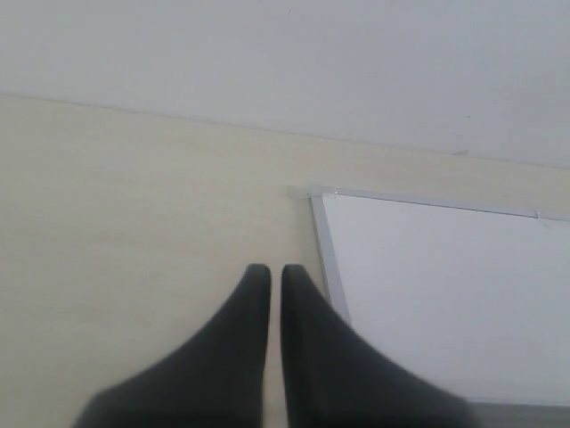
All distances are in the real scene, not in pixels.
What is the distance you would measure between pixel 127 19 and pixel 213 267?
1.268 feet

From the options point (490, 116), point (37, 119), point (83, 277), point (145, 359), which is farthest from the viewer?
point (490, 116)

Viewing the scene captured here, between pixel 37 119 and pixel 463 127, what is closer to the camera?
pixel 37 119

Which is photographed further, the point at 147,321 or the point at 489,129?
the point at 489,129

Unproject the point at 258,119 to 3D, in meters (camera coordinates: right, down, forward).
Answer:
(-0.038, -0.116, 0.674)

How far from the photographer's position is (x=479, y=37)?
606 millimetres

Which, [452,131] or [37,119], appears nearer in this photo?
[37,119]

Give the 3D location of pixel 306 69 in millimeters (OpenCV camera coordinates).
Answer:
(34, -180, 636)

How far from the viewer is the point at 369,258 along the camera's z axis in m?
0.432

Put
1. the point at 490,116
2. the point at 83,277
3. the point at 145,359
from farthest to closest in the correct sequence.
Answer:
the point at 490,116, the point at 83,277, the point at 145,359

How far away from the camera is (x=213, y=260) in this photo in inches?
15.93

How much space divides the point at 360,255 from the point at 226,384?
0.384 m

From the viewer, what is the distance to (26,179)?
0.467 m

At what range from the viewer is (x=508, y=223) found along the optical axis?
53.2cm

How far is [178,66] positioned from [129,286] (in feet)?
1.200

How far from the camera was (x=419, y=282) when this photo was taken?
414 mm

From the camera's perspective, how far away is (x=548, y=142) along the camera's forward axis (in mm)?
711

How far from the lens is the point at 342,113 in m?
0.677

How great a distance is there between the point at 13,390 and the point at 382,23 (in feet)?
1.853

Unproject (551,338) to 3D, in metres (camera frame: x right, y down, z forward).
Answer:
(0.229, 0.123, 0.378)

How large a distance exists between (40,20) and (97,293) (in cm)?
42.9

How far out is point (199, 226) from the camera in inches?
17.51

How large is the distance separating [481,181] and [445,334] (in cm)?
34.6
